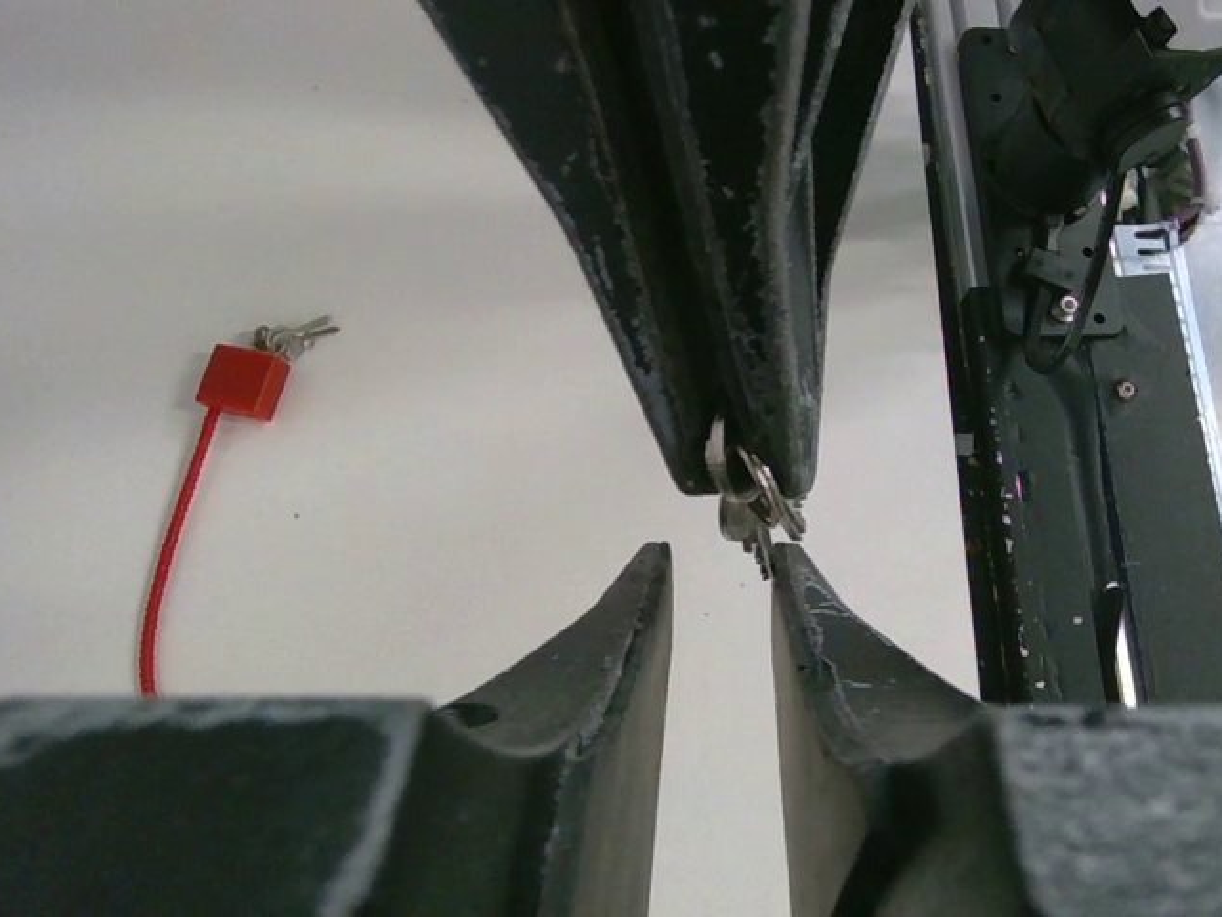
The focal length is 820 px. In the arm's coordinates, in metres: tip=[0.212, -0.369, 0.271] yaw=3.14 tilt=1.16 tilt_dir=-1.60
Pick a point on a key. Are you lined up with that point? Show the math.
Key: pixel (753, 512)
Going straight down, the gripper lands at: (719, 558)
Offset right in the picture ≈ 0.002 m
Offset up in the picture ≈ 0.000 m
Picture right, in the arm's axes = (cos(yaw), sin(yaw)) = (cos(3.14), sin(3.14)) = (-1.000, 0.002)
Picture up, in the arm's axes = (-sin(yaw), cos(yaw)) = (-0.002, -1.000)
Move = offset right · picture right + offset up · picture up = 0.002 · (-1.000, 0.002) + 0.000 · (-0.002, -1.000) = (-0.002, 0.000) m
Target = tip + move = (0.212, -0.369) + (-0.002, 0.000) = (0.210, -0.369) m
Length of the move = √((-0.002)² + 0.000²) = 0.002 m
Lined up (within 0.02 m)? 0.002 < 0.02, so yes
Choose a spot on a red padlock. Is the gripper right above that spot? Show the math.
Red padlock: pixel (243, 379)
Going straight down, the gripper lands at: (719, 558)
Offset right in the picture ≈ -0.221 m
Offset up in the picture ≈ 0.124 m
Picture right, in the arm's axes = (cos(yaw), sin(yaw)) = (cos(3.14), sin(3.14)) = (-1.000, 0.002)
Picture up, in the arm's axes = (-sin(yaw), cos(yaw)) = (-0.002, -1.000)
Move = offset right · picture right + offset up · picture up = -0.221 · (-1.000, 0.002) + 0.124 · (-0.002, -1.000) = (0.221, -0.124) m
Target = tip + move = (0.212, -0.369) + (0.221, -0.124) = (0.433, -0.493) m
Length of the move = √(0.221² + (-0.124)²) = 0.253 m
Lined up (within 0.02 m)? 0.253 ≥ 0.02, so no
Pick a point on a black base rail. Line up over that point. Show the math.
Black base rail: pixel (1064, 480)
Going straight down, the gripper lands at: (719, 558)
Offset right in the picture ≈ 0.196 m
Offset up in the picture ≈ 0.083 m
Picture right, in the arm's axes = (cos(yaw), sin(yaw)) = (cos(3.14), sin(3.14)) = (-1.000, 0.002)
Picture up, in the arm's axes = (-sin(yaw), cos(yaw)) = (-0.002, -1.000)
Move = offset right · picture right + offset up · picture up = 0.196 · (-1.000, 0.002) + 0.083 · (-0.002, -1.000) = (-0.196, -0.083) m
Target = tip + move = (0.212, -0.369) + (-0.196, -0.083) = (0.016, -0.452) m
Length of the move = √((-0.196)² + (-0.083)²) = 0.213 m
Lined up before moving (within 0.02 m)? 0.213 ≥ 0.02, so no
